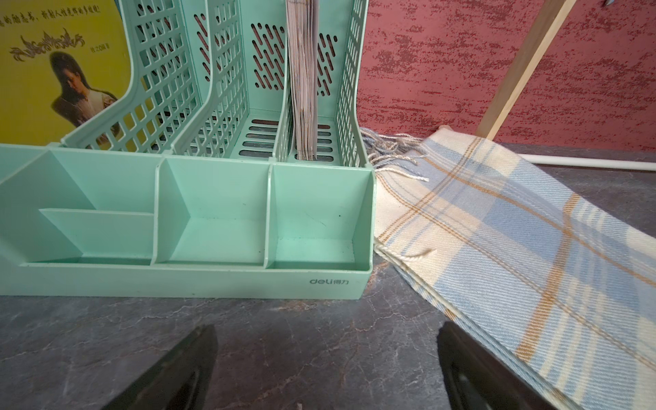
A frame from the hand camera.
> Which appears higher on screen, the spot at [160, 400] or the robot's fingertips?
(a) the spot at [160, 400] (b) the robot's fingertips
b
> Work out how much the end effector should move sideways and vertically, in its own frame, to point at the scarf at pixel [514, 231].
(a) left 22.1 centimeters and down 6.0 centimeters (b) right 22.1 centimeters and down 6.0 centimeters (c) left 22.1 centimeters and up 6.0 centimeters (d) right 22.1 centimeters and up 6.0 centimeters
b
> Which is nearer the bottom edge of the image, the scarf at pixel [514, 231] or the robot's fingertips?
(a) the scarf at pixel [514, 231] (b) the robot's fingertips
b
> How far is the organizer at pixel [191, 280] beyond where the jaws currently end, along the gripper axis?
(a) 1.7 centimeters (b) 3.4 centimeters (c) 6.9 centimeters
c
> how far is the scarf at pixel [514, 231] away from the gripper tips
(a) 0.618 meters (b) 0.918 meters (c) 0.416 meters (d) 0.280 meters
d
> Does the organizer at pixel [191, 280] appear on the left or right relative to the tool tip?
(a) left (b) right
a
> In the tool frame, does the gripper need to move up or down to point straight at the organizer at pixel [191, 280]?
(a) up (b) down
b
